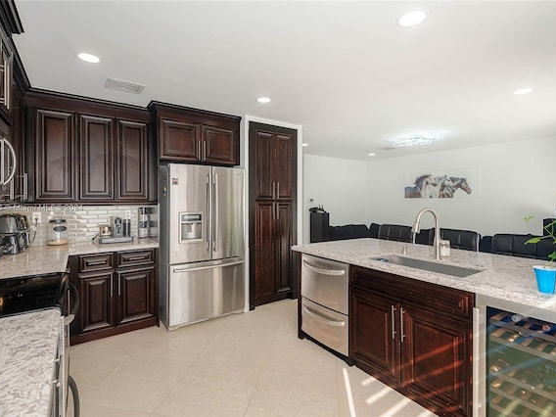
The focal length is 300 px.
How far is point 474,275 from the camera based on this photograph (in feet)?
6.10

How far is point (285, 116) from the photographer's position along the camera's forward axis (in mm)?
3837

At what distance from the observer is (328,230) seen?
6799mm

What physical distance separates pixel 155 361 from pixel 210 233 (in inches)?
54.0

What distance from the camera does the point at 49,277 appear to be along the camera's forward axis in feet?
5.99

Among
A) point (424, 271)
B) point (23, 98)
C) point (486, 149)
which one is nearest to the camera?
point (424, 271)

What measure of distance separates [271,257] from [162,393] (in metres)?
2.10

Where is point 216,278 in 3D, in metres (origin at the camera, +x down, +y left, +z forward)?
(0.81, 0.71, 3.46)

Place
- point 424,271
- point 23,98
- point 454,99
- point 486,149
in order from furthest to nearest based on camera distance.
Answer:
point 486,149 → point 454,99 → point 23,98 → point 424,271

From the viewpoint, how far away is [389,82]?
2777 millimetres

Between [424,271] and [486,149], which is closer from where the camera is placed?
[424,271]

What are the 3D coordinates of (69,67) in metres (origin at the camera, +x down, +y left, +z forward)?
(-1.13, 1.67, 2.36)

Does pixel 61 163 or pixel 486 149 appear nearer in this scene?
pixel 61 163

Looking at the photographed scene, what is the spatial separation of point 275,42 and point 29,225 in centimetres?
305

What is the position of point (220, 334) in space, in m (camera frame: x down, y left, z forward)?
(1.32, 0.60, 3.12)

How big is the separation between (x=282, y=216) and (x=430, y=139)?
294 cm

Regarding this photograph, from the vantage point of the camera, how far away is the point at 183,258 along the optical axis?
3.22 m

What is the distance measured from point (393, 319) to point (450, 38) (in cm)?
195

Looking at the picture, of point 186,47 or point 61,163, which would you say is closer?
point 186,47

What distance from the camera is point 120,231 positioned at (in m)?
3.41

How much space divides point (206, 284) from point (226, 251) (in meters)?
0.44

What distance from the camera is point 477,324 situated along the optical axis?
5.51 feet

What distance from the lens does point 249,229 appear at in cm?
378
